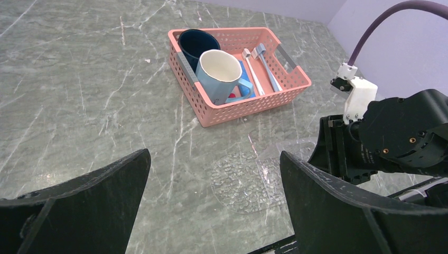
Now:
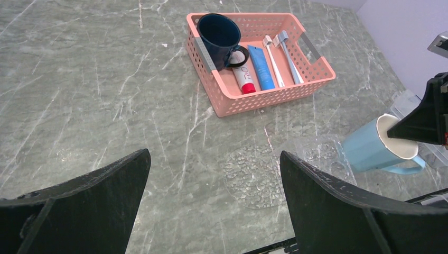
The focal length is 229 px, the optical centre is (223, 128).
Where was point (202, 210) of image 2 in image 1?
[191, 218]
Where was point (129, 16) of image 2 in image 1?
[111, 34]
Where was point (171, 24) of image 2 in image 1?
[153, 40]
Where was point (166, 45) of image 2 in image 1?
[149, 60]
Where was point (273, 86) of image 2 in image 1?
[254, 95]
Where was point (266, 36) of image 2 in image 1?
[245, 49]
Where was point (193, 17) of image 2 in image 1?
[174, 33]
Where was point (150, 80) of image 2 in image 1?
[134, 94]
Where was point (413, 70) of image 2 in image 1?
[381, 76]
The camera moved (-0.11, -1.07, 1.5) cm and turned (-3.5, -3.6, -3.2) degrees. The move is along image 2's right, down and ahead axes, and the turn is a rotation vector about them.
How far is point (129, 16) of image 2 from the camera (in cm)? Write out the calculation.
Match in image 1: (111, 34)
Lens distortion: small
Corrected for the turn = (111, 34) rotated by (3.5, 3.6, 3.2) degrees = (131, 14)
Parallax in x = 131 - 129 = 2 px, too small to triangulate
Depth by eye ≈ 50.8 cm
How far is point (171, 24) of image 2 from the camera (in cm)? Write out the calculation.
Match in image 1: (153, 40)
Lens distortion: small
Corrected for the turn = (153, 40) rotated by (3.5, 3.6, 3.2) degrees = (172, 22)
Parallax in y = 22 - 24 = -2 px, too small to triangulate
Depth by eye ≈ 54.0 cm
